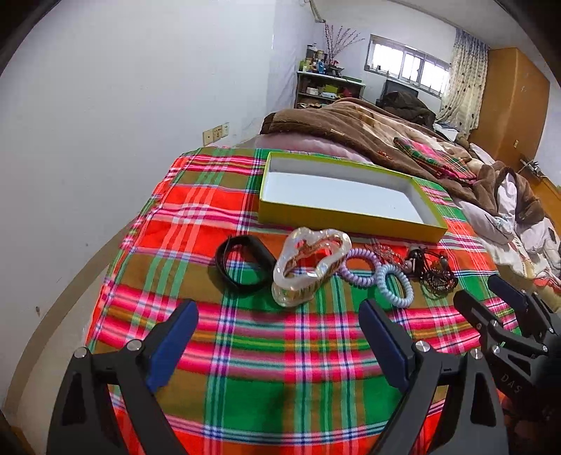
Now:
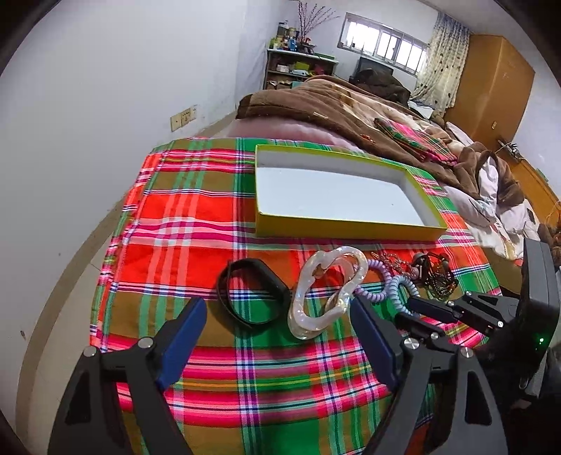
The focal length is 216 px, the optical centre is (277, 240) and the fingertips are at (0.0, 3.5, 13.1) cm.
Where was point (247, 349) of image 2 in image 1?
[231, 308]
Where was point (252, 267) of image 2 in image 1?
[249, 242]
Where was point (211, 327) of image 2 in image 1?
[204, 286]
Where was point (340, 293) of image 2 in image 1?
[319, 264]
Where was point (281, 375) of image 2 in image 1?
[258, 336]
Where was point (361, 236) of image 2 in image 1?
[358, 230]
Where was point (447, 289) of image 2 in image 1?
[444, 286]
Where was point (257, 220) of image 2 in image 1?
[259, 207]
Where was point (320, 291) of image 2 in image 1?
[308, 270]
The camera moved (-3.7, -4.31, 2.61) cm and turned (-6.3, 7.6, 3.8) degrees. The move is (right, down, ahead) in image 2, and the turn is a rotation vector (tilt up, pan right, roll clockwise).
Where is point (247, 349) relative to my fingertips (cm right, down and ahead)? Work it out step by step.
Same point in image 1: (231, 308)
Lens distortion: too large to triangulate
Estimated depth ≈ 15.4 cm
Right of the camera ≈ -2.4 cm
Down from the camera ≈ 8.6 cm
Offset = (right, down, depth) - fingertips = (-2.4, 8.6, 15.4) - (0.0, 3.5, 13.1) = (-2.4, 5.1, 2.3) cm
If I closed now, would that point be between the fingertips? no
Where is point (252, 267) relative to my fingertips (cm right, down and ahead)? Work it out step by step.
Same point in image 1: (249, 242)
Lens distortion: small
Without the rotation = (249, 242) rotated by (6.3, -7.6, -3.8) degrees = (218, 221)
Parallax in y = 221 - 267 = -46 px
Pixels from centre = 221 - 240 = -19 px
Depth = (focal length × move down - pixels from centre × move ahead) / parallax = (216 × (-4.31) - (-19) × 2.61) / (-46) = (-930.96 - (-49.59)) / (-46) = -881.37 / (-46) = 19.2 cm
Right of the camera = (x - centre x) × depth / focal length = (252 - 277) × 19.2 / 216 = -2.2 cm
Down from the camera = (y - centre y) × depth / focal length = (267 - 240) × 19.2 / 216 = 2.4 cm
Offset = (right, down, depth) - fingertips = (-2.2, 2.4, 19.2) - (0.0, 3.5, 13.1) = (-2.2, -1.1, 6.1) cm
If I closed now, would that point be between the fingertips? no
